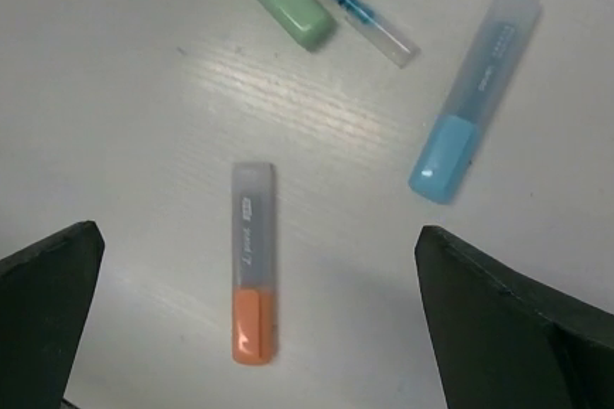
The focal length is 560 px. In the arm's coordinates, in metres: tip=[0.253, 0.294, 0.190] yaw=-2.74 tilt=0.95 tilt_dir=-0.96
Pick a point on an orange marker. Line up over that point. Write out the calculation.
Orange marker: at (251, 326)
Going straight down, the gripper lands at: (355, 217)
Offset right in the picture ≈ -0.057 m
Offset up in the picture ≈ -0.062 m
Picture right, in the arm's axes = (cos(yaw), sin(yaw)) = (cos(-2.74), sin(-2.74)) = (-0.920, -0.391)
Picture up, in the arm's axes = (-sin(yaw), cos(yaw)) = (0.391, -0.920)
Move = offset right × picture right + offset up × picture up = -0.057 × (-0.920, -0.391) + (-0.062) × (0.391, -0.920) = (0.028, 0.079) m
Goal = tip + move = (0.253, 0.294) + (0.028, 0.079) = (0.281, 0.373) m
Distance to move = √(0.028² + 0.079²) = 0.084 m
Lined up already (within 0.02 m)? 0.084 ≥ 0.02, so no
